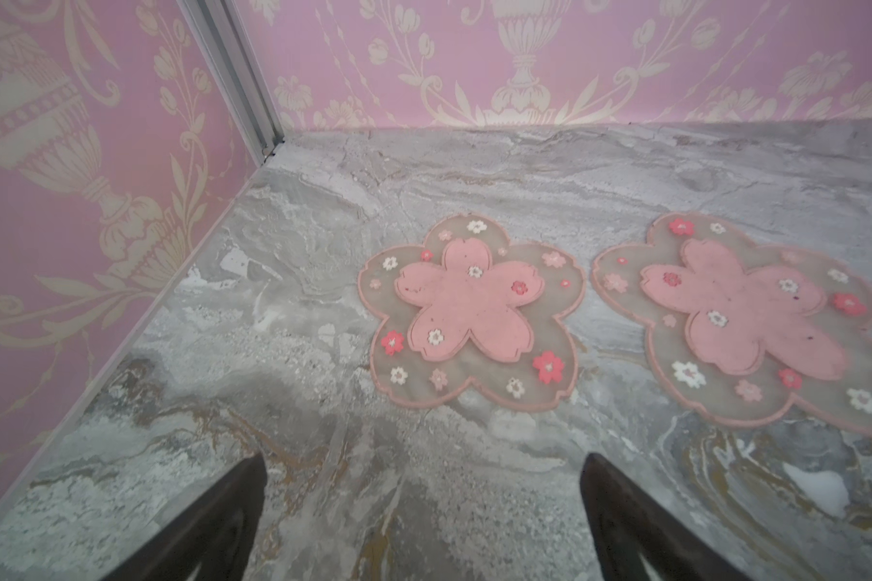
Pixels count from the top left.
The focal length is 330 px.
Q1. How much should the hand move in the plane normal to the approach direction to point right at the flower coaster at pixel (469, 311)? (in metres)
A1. It's 0.032 metres right and 0.021 metres down in the gripper's frame.

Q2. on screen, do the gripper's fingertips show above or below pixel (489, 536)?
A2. In the 2D image, the gripper's fingertips are above pixel (489, 536).

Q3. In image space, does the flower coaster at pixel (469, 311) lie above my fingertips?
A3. Yes.

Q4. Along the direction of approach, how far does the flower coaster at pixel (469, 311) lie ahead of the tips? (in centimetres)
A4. That'd be 12.0 centimetres.

